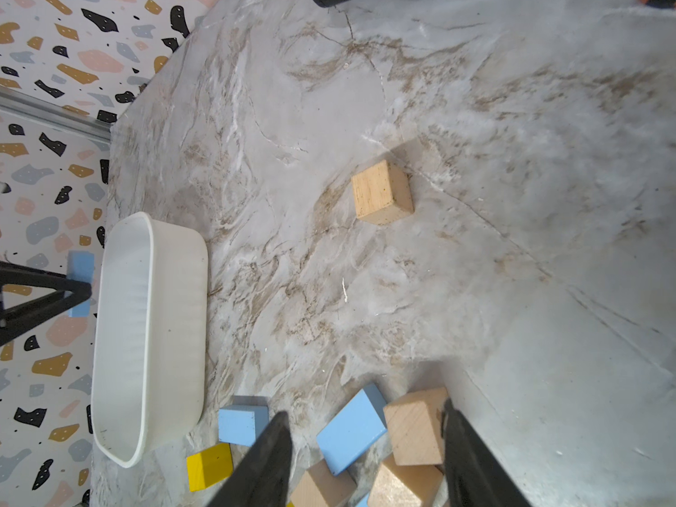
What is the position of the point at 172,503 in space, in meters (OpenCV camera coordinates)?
(-0.199, 0.284, 0.391)

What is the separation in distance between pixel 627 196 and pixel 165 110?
603 mm

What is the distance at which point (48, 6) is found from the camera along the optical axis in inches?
19.58

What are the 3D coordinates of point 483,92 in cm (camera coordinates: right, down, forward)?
(9.3, -9.5, 18.4)

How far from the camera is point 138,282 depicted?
44.9 centimetres

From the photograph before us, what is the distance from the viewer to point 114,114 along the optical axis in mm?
725

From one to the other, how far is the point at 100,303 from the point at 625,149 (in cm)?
53.6

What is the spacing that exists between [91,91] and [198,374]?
0.62 m

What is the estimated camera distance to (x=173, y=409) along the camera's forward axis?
32.7 centimetres

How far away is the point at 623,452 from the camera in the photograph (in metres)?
0.13

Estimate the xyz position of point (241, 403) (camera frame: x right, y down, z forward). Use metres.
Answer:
(-0.096, 0.142, 0.319)

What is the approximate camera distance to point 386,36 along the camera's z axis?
24.0 centimetres

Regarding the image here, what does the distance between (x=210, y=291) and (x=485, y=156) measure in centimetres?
32.7

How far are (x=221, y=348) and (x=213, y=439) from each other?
3.60 inches

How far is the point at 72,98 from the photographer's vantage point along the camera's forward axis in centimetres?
67.8

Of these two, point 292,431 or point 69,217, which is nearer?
point 292,431

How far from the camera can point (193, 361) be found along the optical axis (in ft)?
1.15

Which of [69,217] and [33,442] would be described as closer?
[33,442]

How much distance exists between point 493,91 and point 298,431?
0.923 feet

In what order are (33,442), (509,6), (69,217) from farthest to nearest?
1. (69,217)
2. (33,442)
3. (509,6)

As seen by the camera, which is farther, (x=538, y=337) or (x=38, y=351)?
(x=38, y=351)

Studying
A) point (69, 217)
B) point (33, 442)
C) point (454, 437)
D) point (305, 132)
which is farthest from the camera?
point (69, 217)

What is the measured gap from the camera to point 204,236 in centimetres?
39.9
